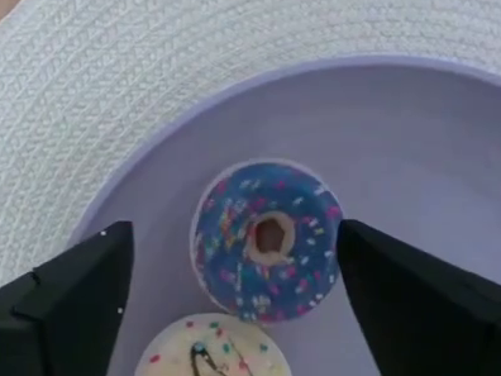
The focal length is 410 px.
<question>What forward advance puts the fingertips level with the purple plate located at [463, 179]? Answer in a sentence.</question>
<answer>Only counting the approach direction, the purple plate located at [463, 179] is forward of the fingertip plane by 1.0 in.</answer>
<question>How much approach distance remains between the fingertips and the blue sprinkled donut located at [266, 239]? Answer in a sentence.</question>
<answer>In the pointing direction, the distance still to close between the jaws and the blue sprinkled donut located at [266, 239] is 0.5 in.</answer>
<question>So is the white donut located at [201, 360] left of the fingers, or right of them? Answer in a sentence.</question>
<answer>Measured against the claw, the white donut located at [201, 360] lies left.</answer>
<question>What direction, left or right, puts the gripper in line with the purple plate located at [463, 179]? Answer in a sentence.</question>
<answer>Relative to the gripper, the purple plate located at [463, 179] is on the right.</answer>
